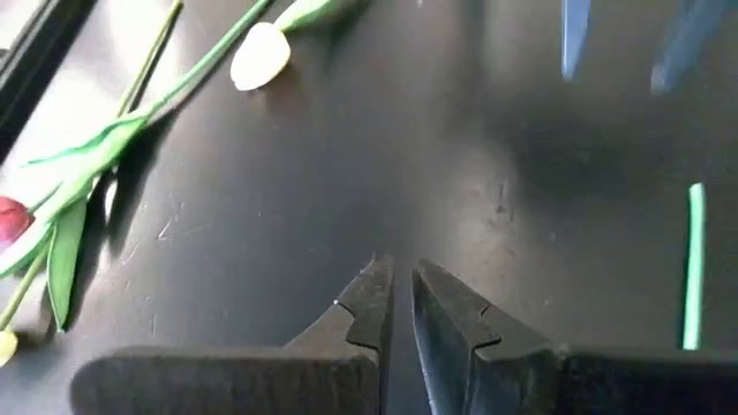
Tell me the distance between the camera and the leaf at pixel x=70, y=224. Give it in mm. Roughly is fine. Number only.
239
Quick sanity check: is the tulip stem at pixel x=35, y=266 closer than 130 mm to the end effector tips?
No.
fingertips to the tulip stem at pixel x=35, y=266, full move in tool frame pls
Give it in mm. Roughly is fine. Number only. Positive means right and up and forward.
(-220, -56, 107)
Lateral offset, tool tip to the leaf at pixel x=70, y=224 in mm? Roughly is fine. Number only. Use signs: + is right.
-205
